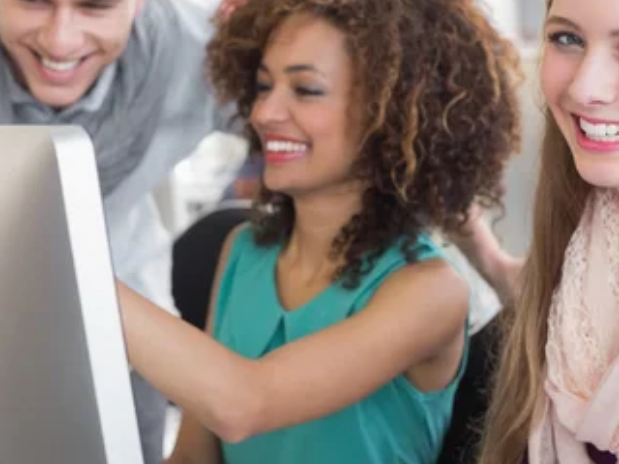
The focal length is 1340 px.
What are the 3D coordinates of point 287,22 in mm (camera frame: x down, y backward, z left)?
(-258, -1641, 27)

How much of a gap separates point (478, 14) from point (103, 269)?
3.46 ft

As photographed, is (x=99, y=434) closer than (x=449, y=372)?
Yes

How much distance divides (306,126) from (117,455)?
864mm

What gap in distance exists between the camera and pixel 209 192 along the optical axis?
25.9 feet

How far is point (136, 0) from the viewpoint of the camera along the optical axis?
6.07ft

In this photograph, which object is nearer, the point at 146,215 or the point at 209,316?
the point at 209,316

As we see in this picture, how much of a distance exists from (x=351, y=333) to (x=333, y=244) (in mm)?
185

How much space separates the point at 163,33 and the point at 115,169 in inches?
8.5

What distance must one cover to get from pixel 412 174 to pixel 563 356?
38 centimetres

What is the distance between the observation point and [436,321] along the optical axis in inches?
60.1

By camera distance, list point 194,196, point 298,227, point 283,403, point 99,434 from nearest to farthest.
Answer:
1. point 99,434
2. point 283,403
3. point 298,227
4. point 194,196

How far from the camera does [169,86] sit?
200 cm

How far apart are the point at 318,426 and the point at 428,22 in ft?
1.68

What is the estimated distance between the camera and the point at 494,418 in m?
1.37

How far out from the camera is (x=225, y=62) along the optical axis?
5.84 ft

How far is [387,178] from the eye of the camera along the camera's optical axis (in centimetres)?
162

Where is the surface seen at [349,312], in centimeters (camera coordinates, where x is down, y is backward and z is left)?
(9, -157, -5)

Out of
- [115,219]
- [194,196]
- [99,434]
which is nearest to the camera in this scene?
[99,434]

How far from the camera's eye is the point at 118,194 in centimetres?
203

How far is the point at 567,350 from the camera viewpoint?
1285 millimetres

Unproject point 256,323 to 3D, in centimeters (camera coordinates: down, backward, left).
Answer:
(11, -166, 7)

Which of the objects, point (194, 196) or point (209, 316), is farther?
point (194, 196)
